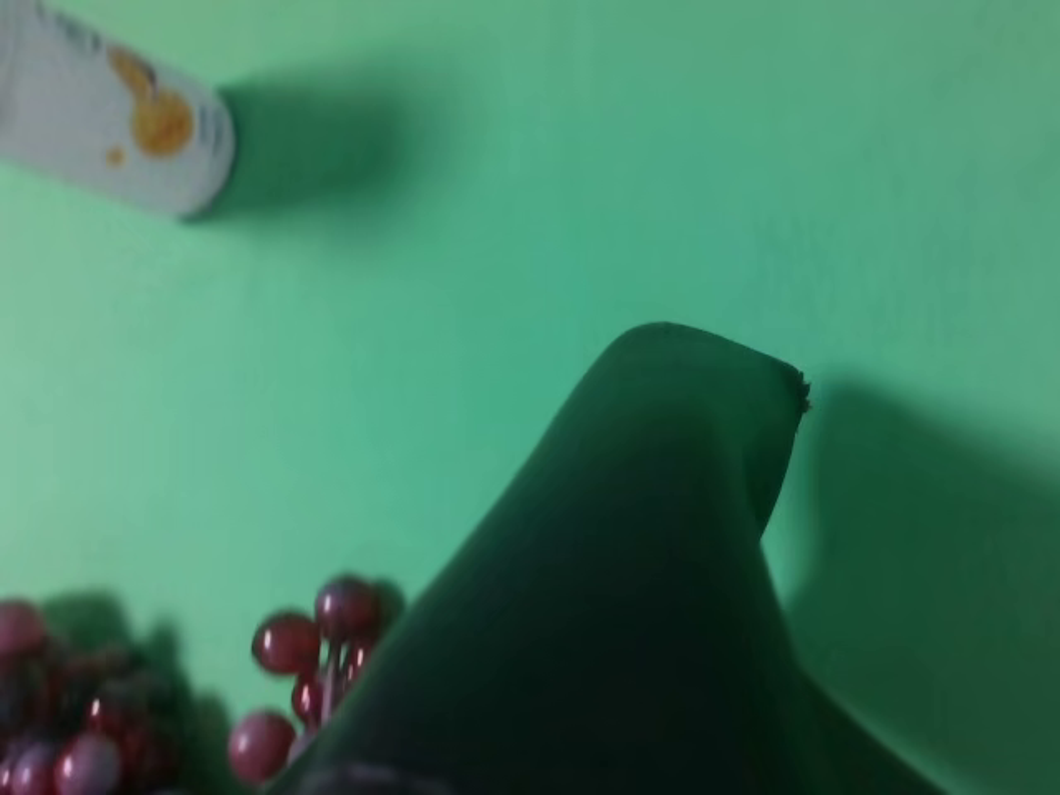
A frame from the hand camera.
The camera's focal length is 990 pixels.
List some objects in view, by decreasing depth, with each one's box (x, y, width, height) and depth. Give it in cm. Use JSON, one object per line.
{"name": "red grape bunch", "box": [0, 600, 181, 195], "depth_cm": 30.5}
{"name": "white bottle", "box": [0, 0, 235, 217], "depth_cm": 30.4}
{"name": "red grape bunch", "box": [229, 575, 155, 210], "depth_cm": 27.6}

